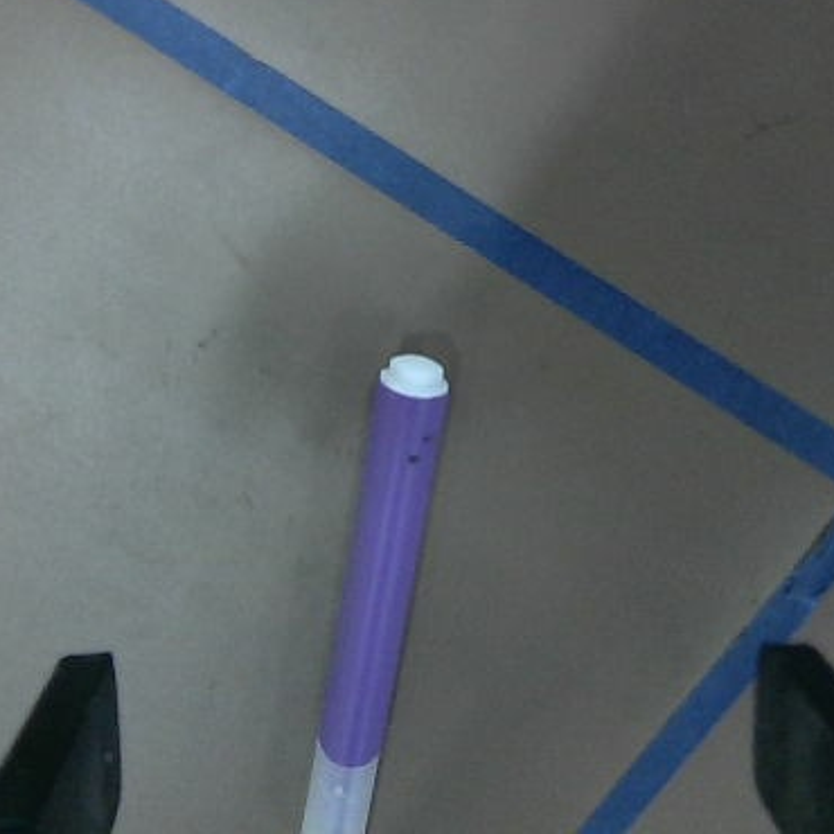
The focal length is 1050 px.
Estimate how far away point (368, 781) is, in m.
0.252
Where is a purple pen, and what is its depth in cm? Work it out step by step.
Pixel: (411, 404)
Edge pixels: (346, 591), (408, 603)
Span in pixels = sqrt((408 - 346)^2 + (603 - 591)^2) = 63 px
Actual span ≈ 1.4 cm
Distance = focal length * actual span / span in pixels = 1050 * 1.4 / 63 = 23.3 cm
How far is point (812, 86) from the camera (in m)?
0.216
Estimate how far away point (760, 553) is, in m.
0.240
